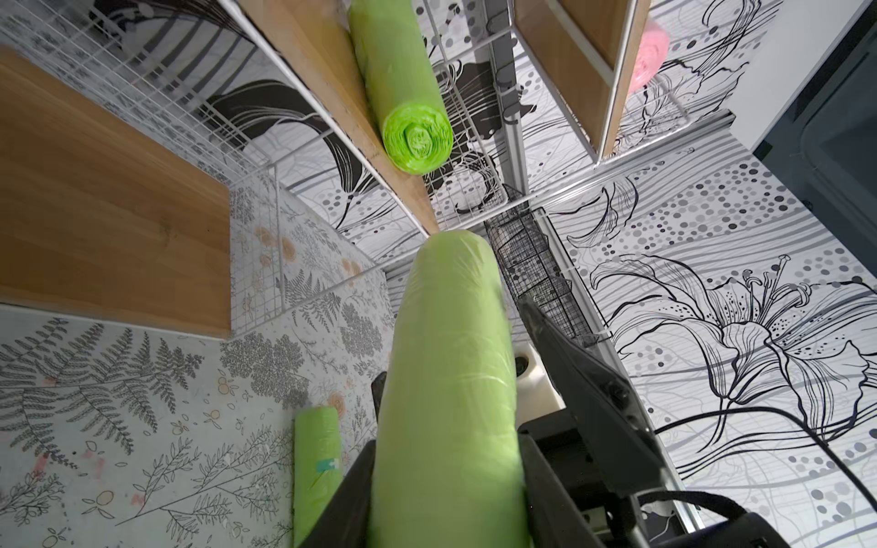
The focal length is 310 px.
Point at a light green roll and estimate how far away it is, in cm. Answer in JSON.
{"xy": [403, 92], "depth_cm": 18.2}
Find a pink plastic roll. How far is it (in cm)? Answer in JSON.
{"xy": [656, 40], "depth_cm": 21.0}
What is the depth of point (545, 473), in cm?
7.5
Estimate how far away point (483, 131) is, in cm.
60.5
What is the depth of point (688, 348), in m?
0.63
